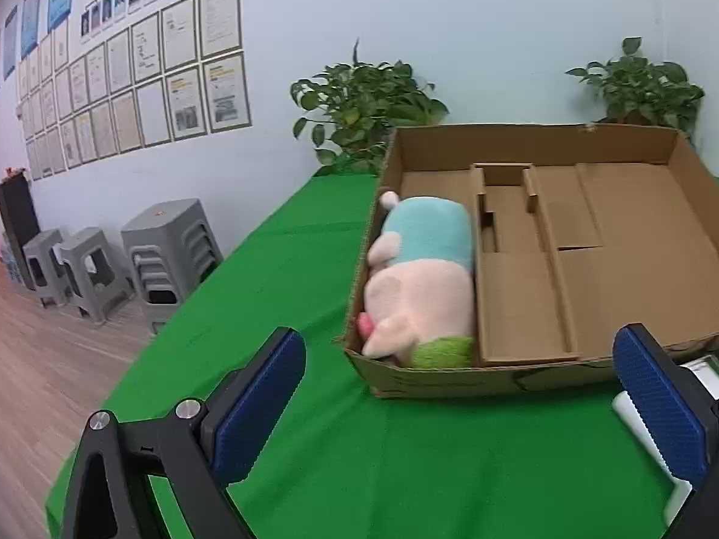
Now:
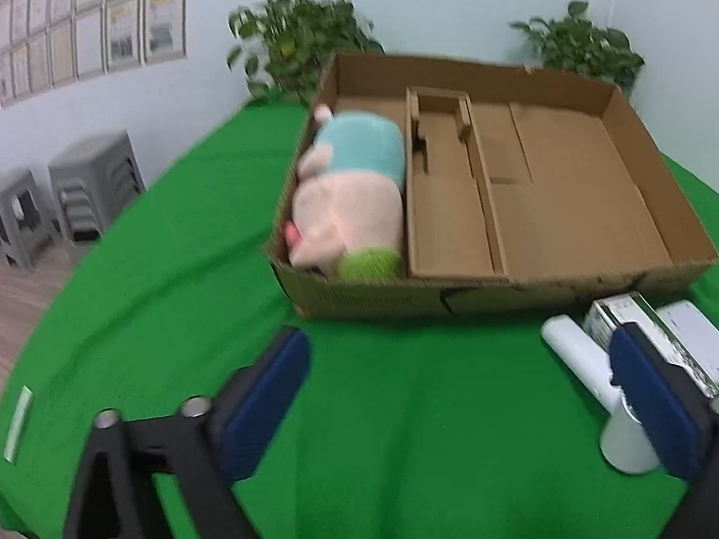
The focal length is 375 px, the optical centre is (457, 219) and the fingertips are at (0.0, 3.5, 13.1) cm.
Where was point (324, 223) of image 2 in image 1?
[396, 315]
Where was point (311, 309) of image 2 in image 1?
[386, 390]
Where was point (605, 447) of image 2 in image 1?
[667, 514]
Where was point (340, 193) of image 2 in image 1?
[410, 283]
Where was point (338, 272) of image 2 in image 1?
[412, 360]
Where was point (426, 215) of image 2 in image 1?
[496, 296]
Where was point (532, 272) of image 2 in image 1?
[603, 349]
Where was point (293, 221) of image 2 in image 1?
[366, 312]
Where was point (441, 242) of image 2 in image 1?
[512, 324]
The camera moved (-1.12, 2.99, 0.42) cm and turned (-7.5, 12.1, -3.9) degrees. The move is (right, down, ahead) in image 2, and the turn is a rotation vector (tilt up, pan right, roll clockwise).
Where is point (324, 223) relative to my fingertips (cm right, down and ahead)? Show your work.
Match in image 1: (396, 315)
Lens distortion: small
Without the rotation = (396, 315) rotated by (7.5, -12.1, 3.9) degrees = (308, 261)
Disparity in y = 261 − 223 = 38 px
Pixels from centre = 261 − 219 = 42 px
Depth = (focal length × move down − pixels from centre × move ahead) ÷ disparity = (375 × 2.99 − 42 × 0.42) ÷ 38 = (1121.25 − 17.64) ÷ 38 = 1103.61 ÷ 38 = 29.0 cm
Right of the camera ≈ -10.8 cm
Down from the camera ≈ 0.4 cm
Offset = (right, down, depth) − fingertips = (-10.8, 0.4, 29.0) − (0.0, 3.5, 13.1) = (-10.8, -3.1, 15.9) cm
If I closed now, would that point be between the fingertips? no
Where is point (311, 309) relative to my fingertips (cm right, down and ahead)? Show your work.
Match in image 1: (386, 390)
Lens distortion: too large to triangulate
Depth by eye ≈ 29.2 cm
Right of the camera ≈ -12.3 cm
Down from the camera ≈ 7.6 cm
Offset = (right, down, depth) − fingertips = (-12.3, 7.6, 29.2) − (0.0, 3.5, 13.1) = (-12.3, 4.1, 16.1) cm
If I closed now, would that point be between the fingertips? no
